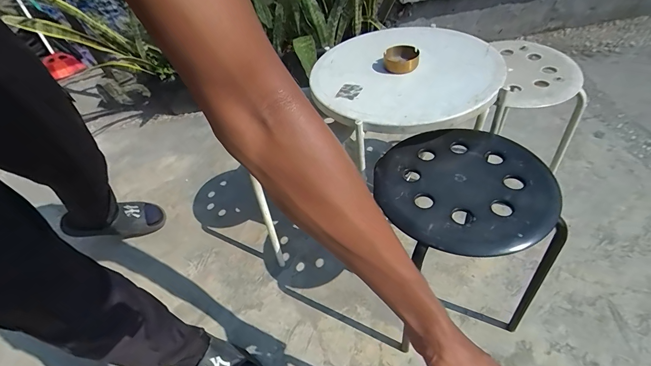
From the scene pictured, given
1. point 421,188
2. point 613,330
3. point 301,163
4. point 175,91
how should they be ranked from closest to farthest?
point 301,163, point 421,188, point 613,330, point 175,91

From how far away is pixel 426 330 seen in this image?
279 millimetres

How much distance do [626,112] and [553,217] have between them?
3.587ft

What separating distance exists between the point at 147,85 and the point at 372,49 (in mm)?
1530

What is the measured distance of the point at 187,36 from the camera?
18.2 cm

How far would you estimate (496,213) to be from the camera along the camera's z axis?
1.634ft

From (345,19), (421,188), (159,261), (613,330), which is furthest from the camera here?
(345,19)

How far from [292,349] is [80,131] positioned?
71.2cm

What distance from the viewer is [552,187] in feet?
1.662

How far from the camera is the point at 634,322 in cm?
73.0

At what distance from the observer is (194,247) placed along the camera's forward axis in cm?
108.0

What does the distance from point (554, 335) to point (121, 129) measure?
2000 mm

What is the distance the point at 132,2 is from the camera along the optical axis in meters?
0.186

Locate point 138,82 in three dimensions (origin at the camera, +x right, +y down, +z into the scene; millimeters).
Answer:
(-1060, -569, 1758)

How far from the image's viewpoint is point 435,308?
27.7 cm

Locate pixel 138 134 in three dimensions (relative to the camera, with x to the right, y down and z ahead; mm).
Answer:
(-997, -260, 1649)

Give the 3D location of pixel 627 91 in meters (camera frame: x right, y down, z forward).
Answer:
(1.142, -0.348, 1.170)

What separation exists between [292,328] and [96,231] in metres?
0.717

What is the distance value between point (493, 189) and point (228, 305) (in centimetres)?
78.3

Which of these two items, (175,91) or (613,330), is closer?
(613,330)

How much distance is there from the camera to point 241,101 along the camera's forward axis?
0.216 metres

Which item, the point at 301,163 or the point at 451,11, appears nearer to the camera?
the point at 301,163

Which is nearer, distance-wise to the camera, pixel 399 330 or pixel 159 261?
pixel 399 330
